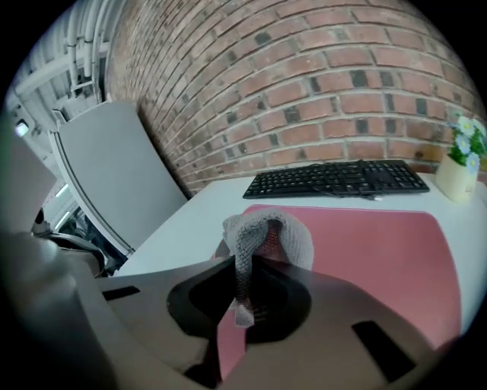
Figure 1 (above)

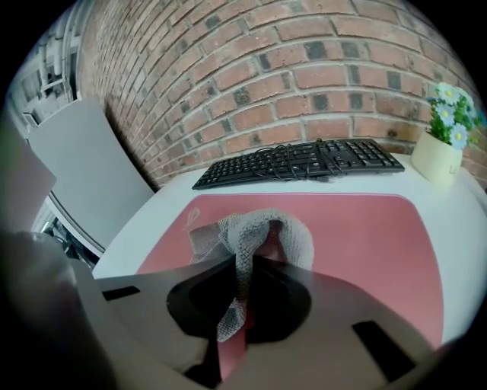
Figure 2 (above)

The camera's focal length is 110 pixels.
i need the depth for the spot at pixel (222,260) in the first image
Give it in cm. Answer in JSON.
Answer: {"estimate_cm": 8.9}
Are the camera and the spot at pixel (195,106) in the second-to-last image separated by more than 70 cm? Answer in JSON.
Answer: {"estimate": false}
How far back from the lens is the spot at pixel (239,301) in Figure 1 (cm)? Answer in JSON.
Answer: {"estimate_cm": 9.0}
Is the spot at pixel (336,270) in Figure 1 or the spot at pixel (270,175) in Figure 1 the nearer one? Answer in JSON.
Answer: {"estimate": "spot at pixel (336,270) in Figure 1"}
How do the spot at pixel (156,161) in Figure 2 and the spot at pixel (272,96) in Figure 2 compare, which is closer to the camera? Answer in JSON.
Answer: {"estimate": "spot at pixel (272,96) in Figure 2"}
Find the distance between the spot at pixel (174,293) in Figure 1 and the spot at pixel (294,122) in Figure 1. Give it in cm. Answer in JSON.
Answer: {"estimate_cm": 37.6}
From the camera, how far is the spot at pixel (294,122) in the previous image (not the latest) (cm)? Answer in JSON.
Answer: {"estimate_cm": 26.3}
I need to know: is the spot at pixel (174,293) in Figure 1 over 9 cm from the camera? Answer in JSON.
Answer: {"estimate": false}
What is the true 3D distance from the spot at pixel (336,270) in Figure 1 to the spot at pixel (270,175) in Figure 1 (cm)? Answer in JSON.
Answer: {"estimate_cm": 27.8}
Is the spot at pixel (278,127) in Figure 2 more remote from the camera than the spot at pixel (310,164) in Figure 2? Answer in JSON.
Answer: {"estimate": true}
